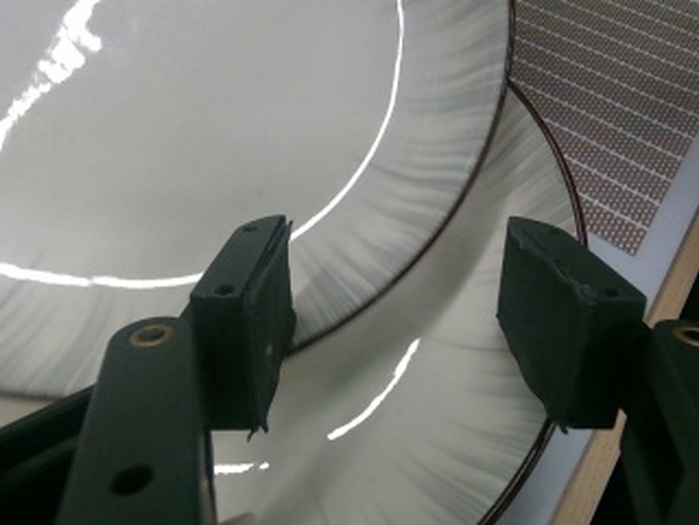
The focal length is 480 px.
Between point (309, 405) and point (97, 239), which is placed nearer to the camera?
point (309, 405)

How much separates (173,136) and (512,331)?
123 millimetres

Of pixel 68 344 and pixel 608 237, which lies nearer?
pixel 68 344

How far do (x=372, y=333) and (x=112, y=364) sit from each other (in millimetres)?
71

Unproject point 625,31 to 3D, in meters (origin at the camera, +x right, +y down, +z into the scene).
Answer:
(0.122, -0.102, 0.203)

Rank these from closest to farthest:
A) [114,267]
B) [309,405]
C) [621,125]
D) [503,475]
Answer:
[503,475], [309,405], [114,267], [621,125]

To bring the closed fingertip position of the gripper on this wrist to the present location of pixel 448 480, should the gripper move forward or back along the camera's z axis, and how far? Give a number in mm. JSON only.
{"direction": "back", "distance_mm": 19}

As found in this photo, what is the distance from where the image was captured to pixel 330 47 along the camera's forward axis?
15.8cm

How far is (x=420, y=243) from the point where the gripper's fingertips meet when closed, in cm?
2.4

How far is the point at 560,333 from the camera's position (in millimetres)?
77

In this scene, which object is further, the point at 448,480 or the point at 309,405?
the point at 309,405

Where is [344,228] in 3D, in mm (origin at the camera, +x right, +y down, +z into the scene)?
(-1, -10, 141)

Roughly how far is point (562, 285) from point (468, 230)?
0.055m

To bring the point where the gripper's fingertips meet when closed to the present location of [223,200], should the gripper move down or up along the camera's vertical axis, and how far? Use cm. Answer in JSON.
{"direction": "up", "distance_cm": 2.2}

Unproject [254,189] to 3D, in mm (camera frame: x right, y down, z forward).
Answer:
(-30, -23, 152)

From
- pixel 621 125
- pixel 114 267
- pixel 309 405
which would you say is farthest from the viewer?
pixel 621 125

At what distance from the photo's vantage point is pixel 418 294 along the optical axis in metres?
0.127

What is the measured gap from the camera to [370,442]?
10.8 centimetres

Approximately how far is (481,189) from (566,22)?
0.423ft

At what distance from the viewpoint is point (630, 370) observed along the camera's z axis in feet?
0.239

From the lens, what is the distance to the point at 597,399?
75mm

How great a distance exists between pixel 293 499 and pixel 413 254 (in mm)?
68

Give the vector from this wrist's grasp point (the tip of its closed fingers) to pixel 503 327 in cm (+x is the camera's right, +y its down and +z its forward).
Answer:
(1.9, 1.2, -1.1)

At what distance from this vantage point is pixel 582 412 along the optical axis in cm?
7.5

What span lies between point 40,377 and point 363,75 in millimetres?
126

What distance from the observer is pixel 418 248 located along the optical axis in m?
0.132

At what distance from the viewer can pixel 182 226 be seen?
0.148m
